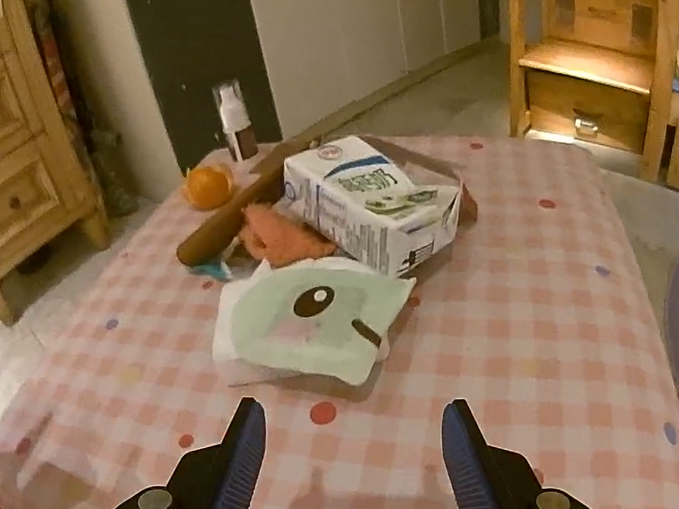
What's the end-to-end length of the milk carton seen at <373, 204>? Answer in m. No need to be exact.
My estimate is 0.12 m.
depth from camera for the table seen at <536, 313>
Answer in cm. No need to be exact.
Depth: 28 cm.
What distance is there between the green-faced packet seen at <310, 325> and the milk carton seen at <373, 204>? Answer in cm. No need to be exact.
Roughly 8 cm.
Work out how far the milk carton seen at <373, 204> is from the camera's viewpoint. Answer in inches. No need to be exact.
It's about 10 in away.
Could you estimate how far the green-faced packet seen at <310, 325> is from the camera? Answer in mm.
That's 242 mm.
